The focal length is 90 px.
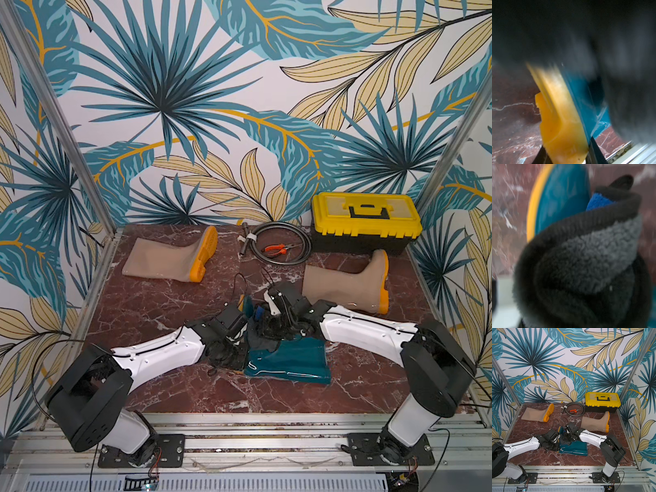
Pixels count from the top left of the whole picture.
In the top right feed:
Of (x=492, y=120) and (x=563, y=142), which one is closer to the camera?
(x=563, y=142)

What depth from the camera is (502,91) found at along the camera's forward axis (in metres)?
0.09

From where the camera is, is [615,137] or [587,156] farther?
[615,137]

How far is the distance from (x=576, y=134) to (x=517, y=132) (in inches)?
3.18

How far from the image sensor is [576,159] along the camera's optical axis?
0.06m

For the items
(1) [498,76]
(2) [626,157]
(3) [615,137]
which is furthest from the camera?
(2) [626,157]

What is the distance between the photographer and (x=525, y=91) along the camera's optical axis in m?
0.10

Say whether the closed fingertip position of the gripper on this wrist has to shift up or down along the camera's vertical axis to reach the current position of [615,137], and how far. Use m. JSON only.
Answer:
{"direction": "down", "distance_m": 0.047}

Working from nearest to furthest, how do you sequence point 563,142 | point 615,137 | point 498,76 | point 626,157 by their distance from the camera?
point 563,142 < point 498,76 < point 615,137 < point 626,157

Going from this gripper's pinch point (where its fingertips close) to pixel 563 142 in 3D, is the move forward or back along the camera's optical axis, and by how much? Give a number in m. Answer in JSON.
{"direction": "back", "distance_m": 0.028}

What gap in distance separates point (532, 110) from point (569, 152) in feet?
0.21

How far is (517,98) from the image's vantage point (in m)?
0.10

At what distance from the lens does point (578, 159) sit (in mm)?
64

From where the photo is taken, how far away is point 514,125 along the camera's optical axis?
0.339ft

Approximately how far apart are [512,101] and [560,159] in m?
0.07

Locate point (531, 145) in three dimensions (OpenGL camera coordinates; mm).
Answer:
(-55, -77, -116)

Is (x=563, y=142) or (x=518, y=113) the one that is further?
(x=518, y=113)

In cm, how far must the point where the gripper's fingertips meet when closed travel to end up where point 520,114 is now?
6.0

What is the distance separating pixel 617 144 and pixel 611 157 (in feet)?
0.13

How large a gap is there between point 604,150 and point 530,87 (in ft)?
0.55

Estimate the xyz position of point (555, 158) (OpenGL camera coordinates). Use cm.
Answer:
(-1.3, -4.9, -6.2)

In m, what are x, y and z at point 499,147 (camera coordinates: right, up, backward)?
(-0.087, -0.071, -0.102)

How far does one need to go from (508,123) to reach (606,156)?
0.594 feet

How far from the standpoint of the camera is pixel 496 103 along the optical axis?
92 millimetres

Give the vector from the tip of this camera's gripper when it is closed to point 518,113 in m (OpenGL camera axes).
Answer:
(-0.059, 0.017, -0.007)

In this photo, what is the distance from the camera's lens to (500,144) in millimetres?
102

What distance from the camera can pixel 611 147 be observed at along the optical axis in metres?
0.18
